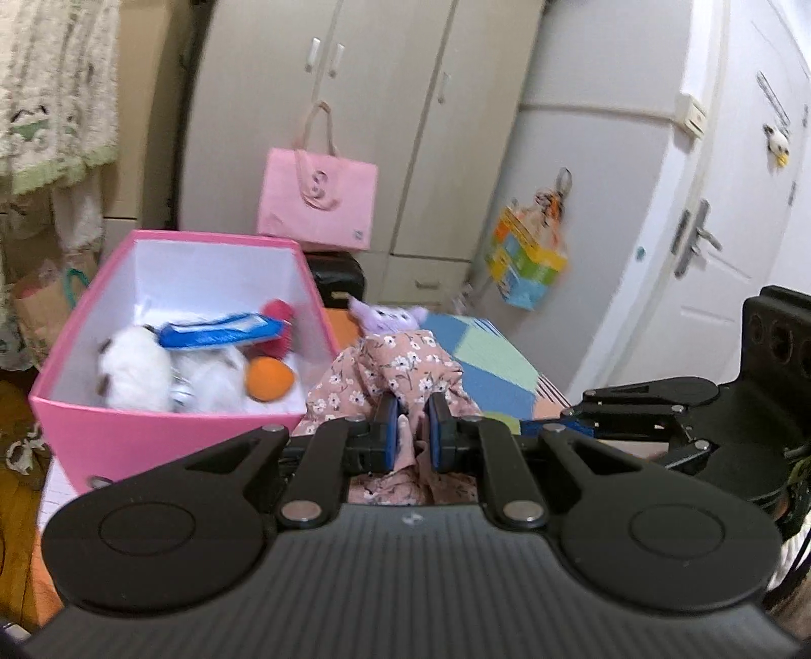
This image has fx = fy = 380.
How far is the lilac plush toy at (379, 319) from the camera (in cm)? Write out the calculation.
Physical span ≈ 9.2 cm
Opposite edges: (351, 315), (420, 325)
Span in the image = √((420 - 351)² + (325 - 315)²) = 70 px
Distance = focal length · physical span / span in the image = 380 · 9.2 / 70 = 49.9 cm
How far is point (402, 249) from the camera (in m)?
1.294
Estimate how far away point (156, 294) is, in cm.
38.4
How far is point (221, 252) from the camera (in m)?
0.396
